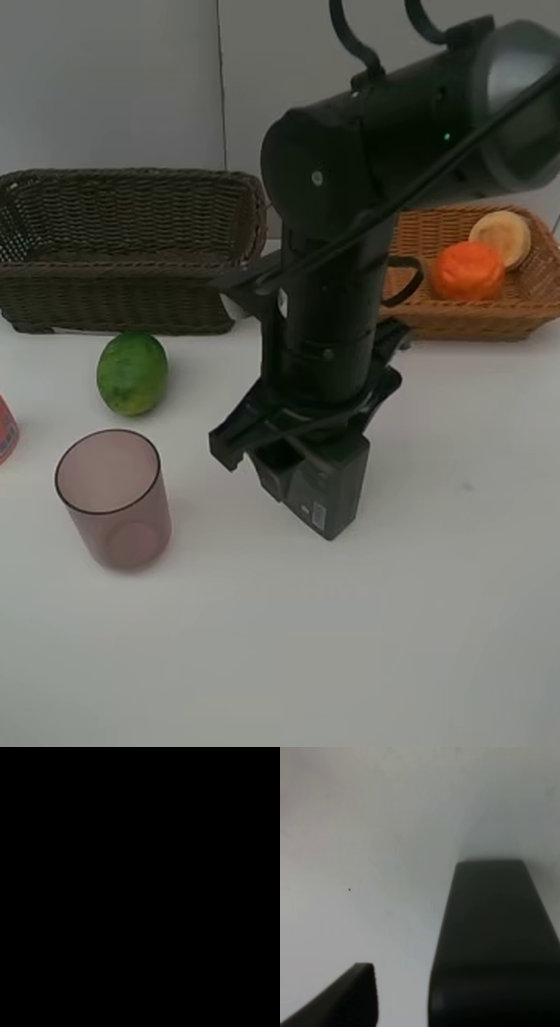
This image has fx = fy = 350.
<question>Tell the distance of the fingers tips to the dark bottle at (499, 940). In cm, please. No need to be exact.</question>
<answer>3</answer>
